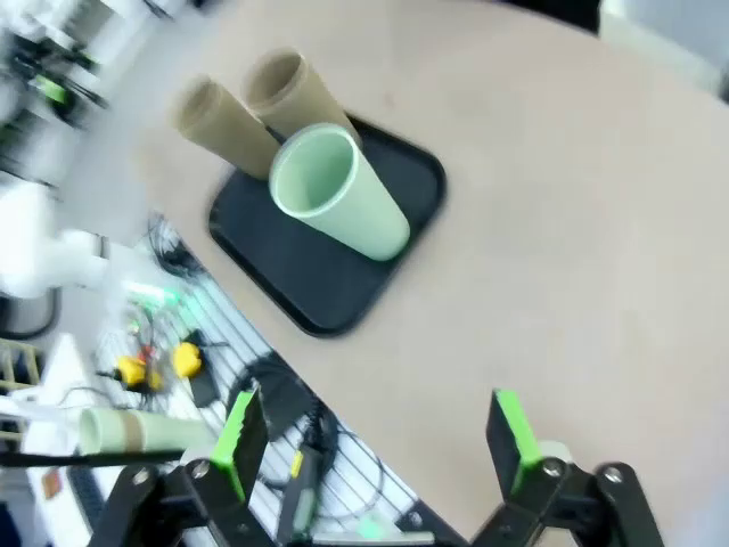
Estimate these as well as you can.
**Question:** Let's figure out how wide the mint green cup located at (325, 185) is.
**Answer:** approximately 0.076 metres

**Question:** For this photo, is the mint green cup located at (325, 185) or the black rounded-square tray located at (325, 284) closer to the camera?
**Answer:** the mint green cup

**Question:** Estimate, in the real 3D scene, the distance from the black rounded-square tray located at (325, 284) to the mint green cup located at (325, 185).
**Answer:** approximately 0.136 metres

